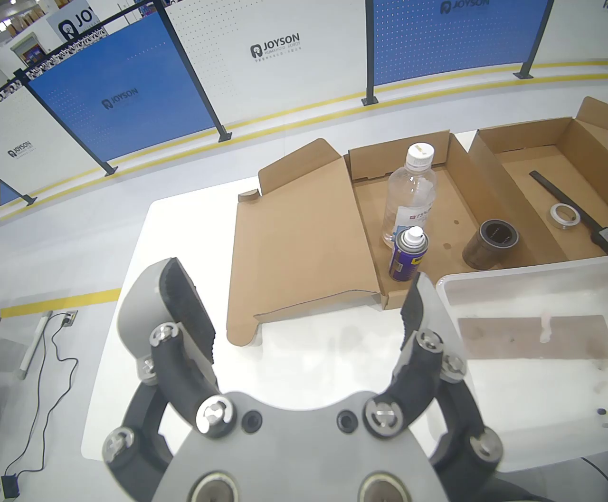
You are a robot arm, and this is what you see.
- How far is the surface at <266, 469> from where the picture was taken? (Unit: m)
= 0.050
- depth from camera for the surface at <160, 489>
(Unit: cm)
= 4.7
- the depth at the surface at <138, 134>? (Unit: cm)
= 229.5
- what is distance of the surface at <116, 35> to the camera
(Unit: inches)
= 61.8
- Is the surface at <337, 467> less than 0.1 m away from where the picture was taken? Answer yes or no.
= yes
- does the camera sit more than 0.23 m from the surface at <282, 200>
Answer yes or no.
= yes
